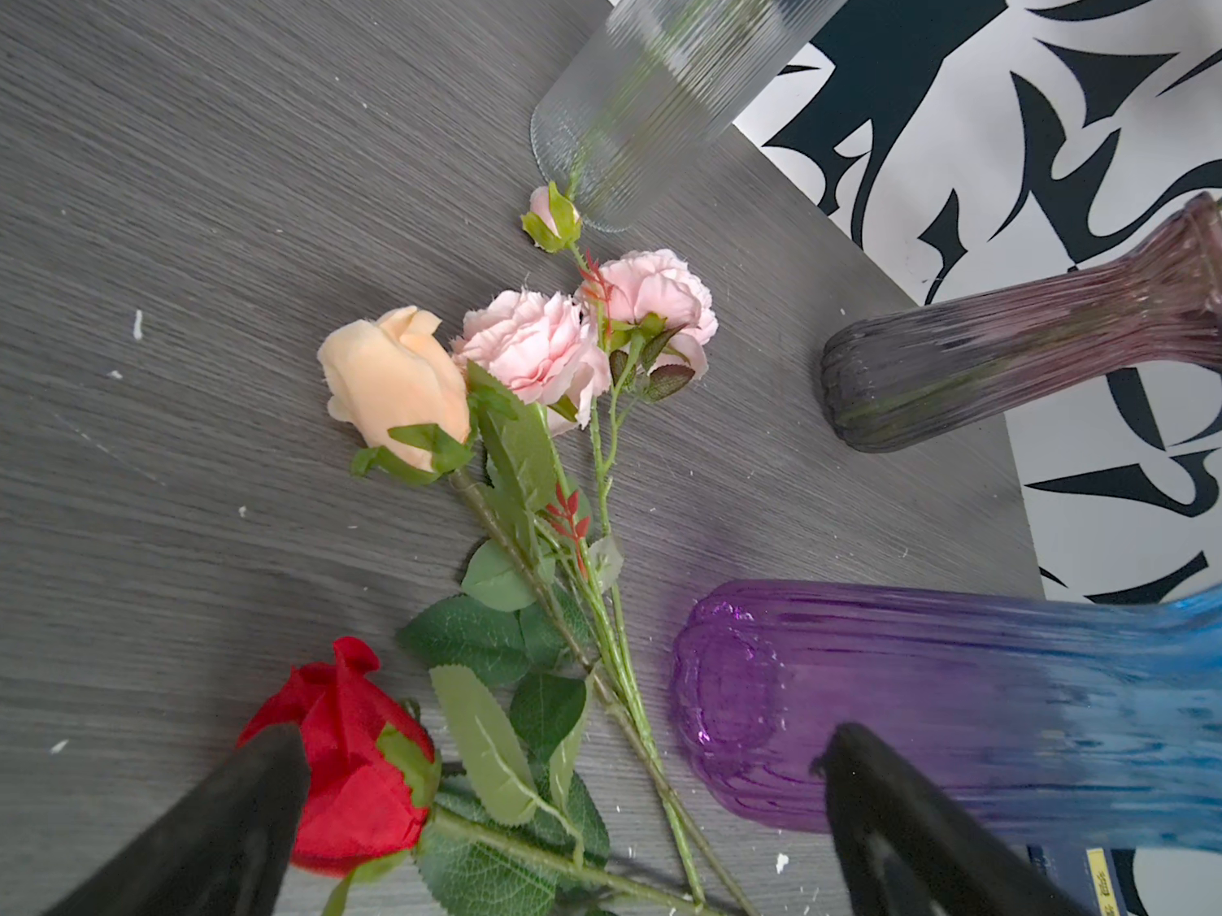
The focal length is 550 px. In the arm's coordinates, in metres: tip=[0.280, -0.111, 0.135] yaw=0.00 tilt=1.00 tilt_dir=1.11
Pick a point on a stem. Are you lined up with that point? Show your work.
Stem: at (453, 822)
Where the gripper would land if lowered vertically: (392, 734)
Offset right in the image ≈ 0.031 m
Offset up in the image ≈ -0.026 m
Image right, in the arm's axes = (cos(yaw), sin(yaw)) = (cos(0.00), sin(0.00)) = (1.000, 0.000)
Image up, in the arm's axes = (-sin(yaw), cos(yaw)) = (0.000, 1.000)
Move = offset right × image right + offset up × image up = 0.031 × (1.000, 0.000) + (-0.026) × (0.000, 1.000) = (0.031, -0.026) m
Target = tip + move = (0.280, -0.111) + (0.031, -0.026) = (0.311, -0.137) m
Distance to move = √(0.031² + (-0.026)²) = 0.040 m
Lined up (within 0.02 m)? 0.040 ≥ 0.02, so no
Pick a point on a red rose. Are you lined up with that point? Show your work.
Red rose: at (361, 822)
Where the gripper would land if lowered vertically: (392, 734)
Offset right in the image ≈ -0.005 m
Offset up in the image ≈ -0.020 m
Image right, in the arm's axes = (cos(yaw), sin(yaw)) = (cos(0.00), sin(0.00)) = (1.000, 0.000)
Image up, in the arm's axes = (-sin(yaw), cos(yaw)) = (0.000, 1.000)
Move = offset right × image right + offset up × image up = -0.005 × (1.000, 0.000) + (-0.020) × (0.000, 1.000) = (-0.005, -0.020) m
Target = tip + move = (0.280, -0.111) + (-0.005, -0.020) = (0.275, -0.131) m
Distance to move = √((-0.005)² + (-0.020)²) = 0.021 m
Lined up (within 0.02 m)? 0.021 ≥ 0.02, so no
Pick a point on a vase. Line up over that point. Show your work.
Vase: at (930, 369)
Where the gripper would land if lowered vertically: (392, 734)
Offset right in the image ≈ 0.352 m
Offset up in the image ≈ 0.205 m
Image right, in the arm's axes = (cos(yaw), sin(yaw)) = (cos(0.00), sin(0.00)) = (1.000, 0.000)
Image up, in the arm's axes = (-sin(yaw), cos(yaw)) = (0.000, 1.000)
Move = offset right × image right + offset up × image up = 0.352 × (1.000, 0.000) + 0.205 × (0.000, 1.000) = (0.352, 0.205) m
Target = tip + move = (0.280, -0.111) + (0.352, 0.205) = (0.632, 0.094) m
Distance to move = √(0.352² + 0.205²) = 0.407 m
Already lined up (within 0.02 m)? 0.407 ≥ 0.02, so no
